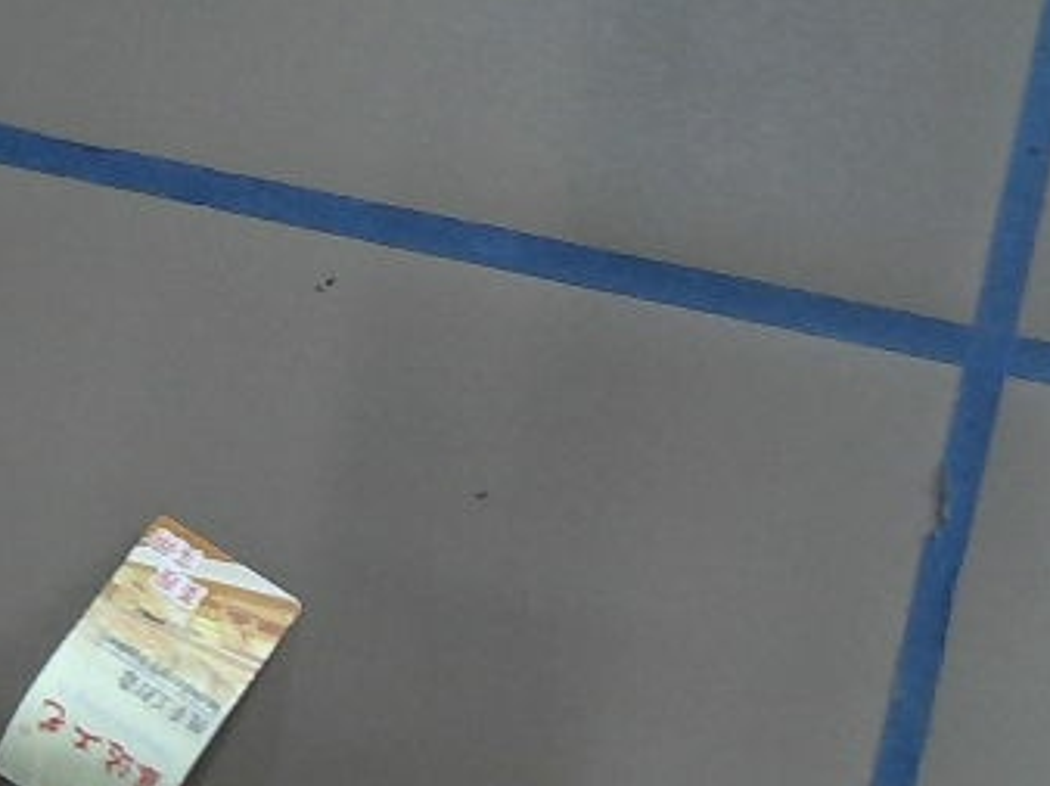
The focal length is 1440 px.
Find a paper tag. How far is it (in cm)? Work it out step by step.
Pixel: (104, 740)
Opposite edges: (68, 634), (216, 731)
Span in pixels = sqrt((216 - 68)^2 + (731 - 634)^2) = 177 px
Real span ≈ 4.2 cm
Distance = focal length * real span / span in pixels = 1440 * 4.2 / 177 = 34.2 cm
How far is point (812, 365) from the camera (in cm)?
34.3
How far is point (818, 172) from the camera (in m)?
0.347
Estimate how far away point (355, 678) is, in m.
0.343
